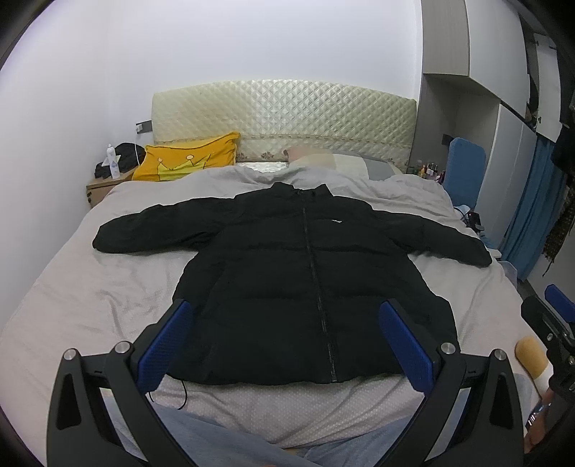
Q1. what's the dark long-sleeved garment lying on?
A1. a bed with a pale sheet

Q2. Is the spot at [174, 412] nearer the camera than the pale pillow at [334, 163] is? Answer in JSON.
A2. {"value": true}

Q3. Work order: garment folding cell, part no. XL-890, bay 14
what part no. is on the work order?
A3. The part number is XL-890.

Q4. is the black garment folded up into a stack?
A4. No, it's spread out flat with the sleeves extended.

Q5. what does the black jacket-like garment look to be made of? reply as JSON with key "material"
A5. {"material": "fabric"}

